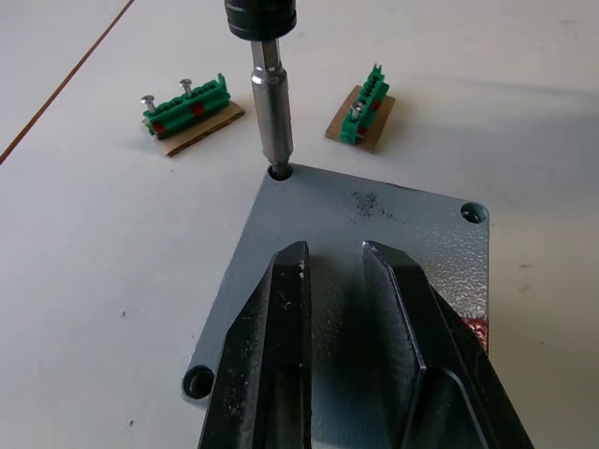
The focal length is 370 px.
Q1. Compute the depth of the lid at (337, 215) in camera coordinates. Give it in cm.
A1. I'd say 11.1 cm.

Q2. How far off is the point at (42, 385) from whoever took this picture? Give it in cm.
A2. It's roughly 13.7 cm from the lens.

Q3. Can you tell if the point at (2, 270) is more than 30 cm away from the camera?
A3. nope

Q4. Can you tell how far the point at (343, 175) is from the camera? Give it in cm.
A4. That's 11.9 cm.

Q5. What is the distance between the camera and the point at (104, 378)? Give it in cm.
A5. The point at (104, 378) sits about 13.9 cm away.

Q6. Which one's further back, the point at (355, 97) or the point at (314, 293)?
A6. The point at (355, 97).

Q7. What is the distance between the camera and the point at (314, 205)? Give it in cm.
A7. About 11.3 cm from the camera.

